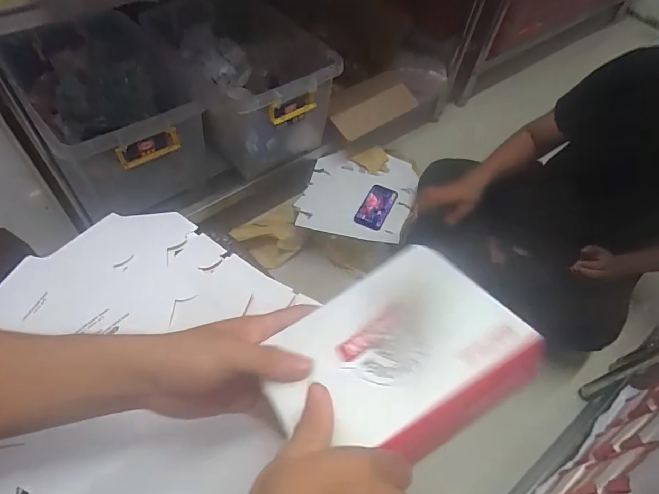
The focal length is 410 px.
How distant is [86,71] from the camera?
37.20 inches

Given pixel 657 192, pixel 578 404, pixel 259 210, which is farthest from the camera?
pixel 259 210

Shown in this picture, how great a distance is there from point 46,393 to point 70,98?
0.898 metres

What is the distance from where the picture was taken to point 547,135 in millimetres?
1082

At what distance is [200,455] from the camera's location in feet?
1.330

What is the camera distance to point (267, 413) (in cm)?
35.0

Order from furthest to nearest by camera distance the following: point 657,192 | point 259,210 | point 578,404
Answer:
1. point 259,210
2. point 578,404
3. point 657,192

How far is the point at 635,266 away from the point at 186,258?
3.525 feet

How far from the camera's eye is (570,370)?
111.7cm

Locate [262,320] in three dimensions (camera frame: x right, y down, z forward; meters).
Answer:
(-0.057, 0.062, 0.337)

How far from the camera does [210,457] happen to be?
405mm

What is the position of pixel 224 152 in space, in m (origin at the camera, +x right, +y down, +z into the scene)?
(-0.285, -0.255, 1.094)

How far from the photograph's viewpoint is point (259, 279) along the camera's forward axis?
554mm

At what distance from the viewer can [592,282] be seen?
1183 millimetres

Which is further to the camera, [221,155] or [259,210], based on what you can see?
[259,210]

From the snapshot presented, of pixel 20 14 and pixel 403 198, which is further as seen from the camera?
pixel 403 198

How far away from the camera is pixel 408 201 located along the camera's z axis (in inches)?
48.64

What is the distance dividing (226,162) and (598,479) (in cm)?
104.7

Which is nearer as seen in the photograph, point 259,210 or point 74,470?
point 74,470

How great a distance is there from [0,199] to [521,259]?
177.8 centimetres

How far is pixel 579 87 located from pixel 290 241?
821 millimetres

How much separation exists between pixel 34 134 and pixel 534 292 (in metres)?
1.318

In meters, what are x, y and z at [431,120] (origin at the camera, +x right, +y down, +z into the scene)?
(0.413, -0.512, 1.691)
